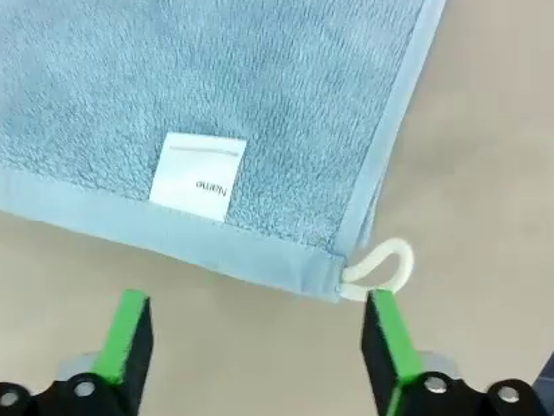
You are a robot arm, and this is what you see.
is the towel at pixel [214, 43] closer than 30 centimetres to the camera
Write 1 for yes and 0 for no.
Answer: 1
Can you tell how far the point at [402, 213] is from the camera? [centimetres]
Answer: About 20.7 centimetres from the camera.
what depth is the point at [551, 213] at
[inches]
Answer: Around 8.4 inches.
